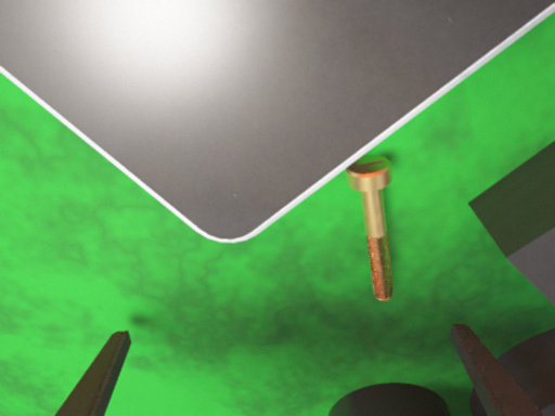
Looking at the spot at column 537, row 1 and the spot at column 106, row 321, the one further back is the spot at column 106, row 321.
The bolt at column 371, row 184 lies at roughly 8.4 cm from the camera.
From the viewpoint of this photo, the spot at column 87, row 307 is 11.8 cm away.
Relative to the camera, the spot at column 552, row 391 sits at a depth of 10.8 cm.
The additional distance from the camera to the spot at column 162, row 414, beyond the spot at column 143, row 103, is 6.8 cm.
